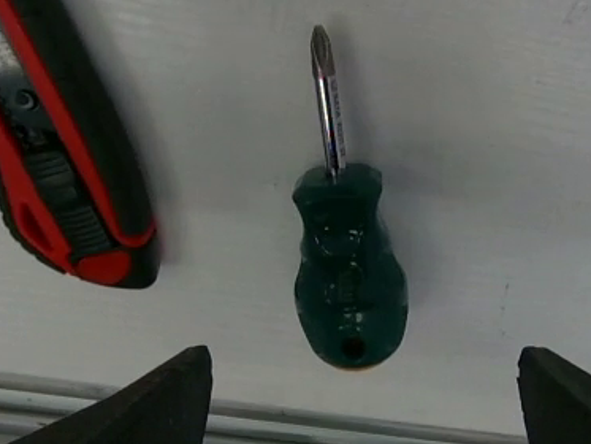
If the green screwdriver seen at (x=350, y=264) and the metal rail seen at (x=331, y=430) swapped places, would the green screwdriver seen at (x=350, y=264) look bigger to the camera afterward?
no

To get the metal rail seen at (x=331, y=430) sharp after focusing on the green screwdriver seen at (x=350, y=264), would the focus have to move farther out?
yes

